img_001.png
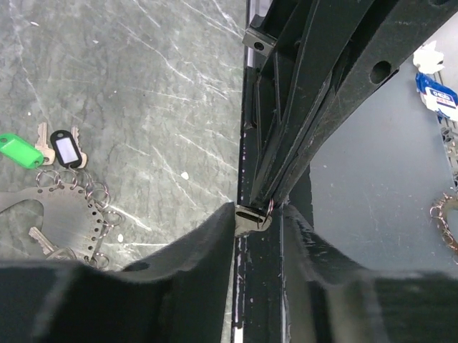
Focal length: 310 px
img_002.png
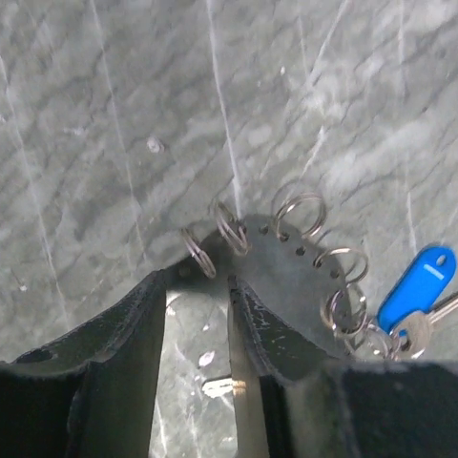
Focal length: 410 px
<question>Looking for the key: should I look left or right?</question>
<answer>right</answer>
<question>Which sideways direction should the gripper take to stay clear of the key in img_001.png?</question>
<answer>right</answer>
